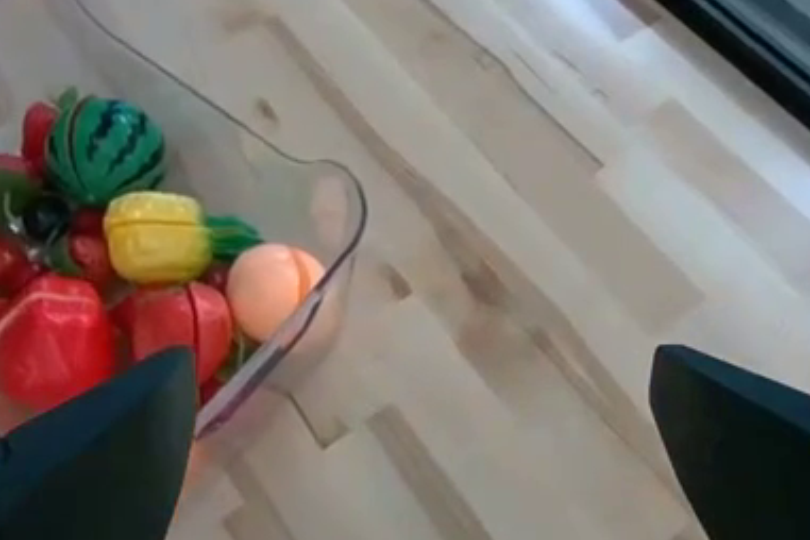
(1) Does the red strawberry near (39, 117) lie left or right of the jaws?
Solution: Left
(2) Tell me the along-axis distance from the gripper's tips to the striped melon. Answer in m.
Solution: 0.258 meters
(3) right shift needed to reach the produce near (166, 239)?
Solution: No
(4) Along the approach direction, how far must the gripper still advance to reach the produce near (166, 239)? Answer in m.
Solution: 0.230 meters
